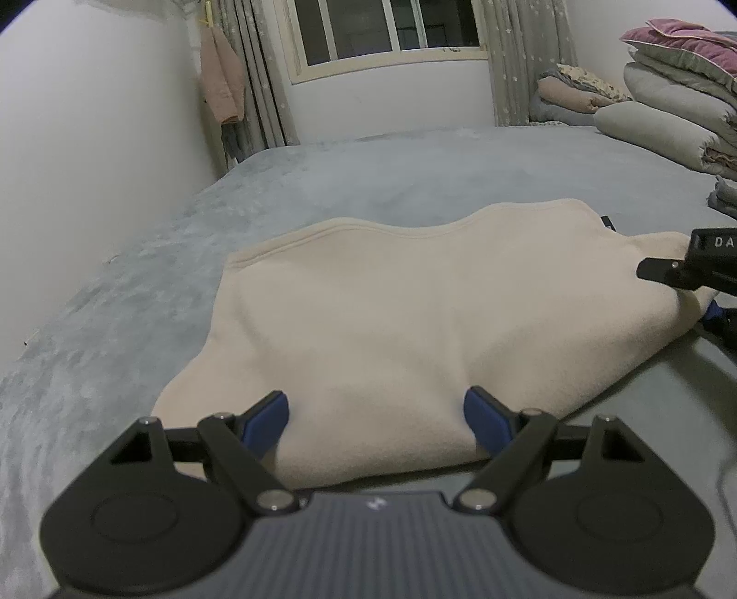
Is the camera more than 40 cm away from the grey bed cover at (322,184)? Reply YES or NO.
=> YES.
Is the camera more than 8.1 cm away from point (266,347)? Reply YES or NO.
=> YES.
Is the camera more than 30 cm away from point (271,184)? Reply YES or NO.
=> YES.
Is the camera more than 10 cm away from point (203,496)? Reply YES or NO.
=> NO.
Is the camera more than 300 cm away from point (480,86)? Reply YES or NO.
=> NO.
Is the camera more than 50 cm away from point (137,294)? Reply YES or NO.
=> NO.
